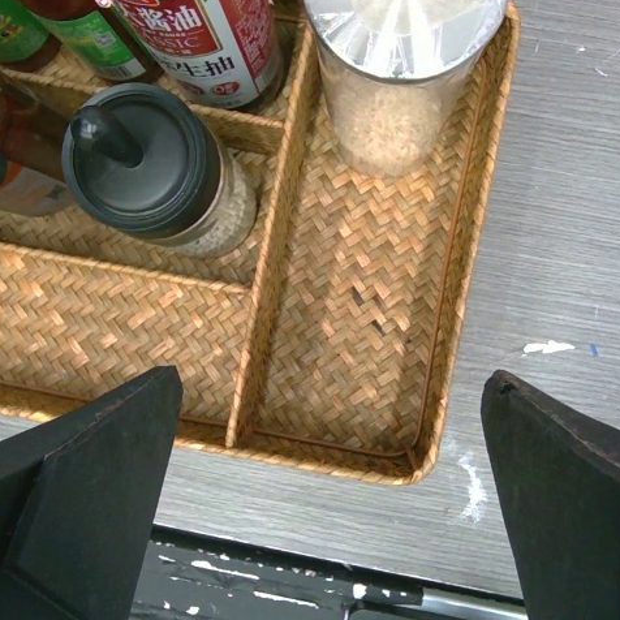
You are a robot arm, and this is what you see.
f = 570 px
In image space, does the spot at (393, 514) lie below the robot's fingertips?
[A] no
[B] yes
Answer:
[B]
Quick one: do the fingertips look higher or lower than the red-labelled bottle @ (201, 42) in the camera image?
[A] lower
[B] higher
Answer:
[A]
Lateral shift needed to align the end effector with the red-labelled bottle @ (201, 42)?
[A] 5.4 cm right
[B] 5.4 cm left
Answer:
[B]
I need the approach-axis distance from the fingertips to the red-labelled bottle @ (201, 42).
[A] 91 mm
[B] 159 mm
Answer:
[B]
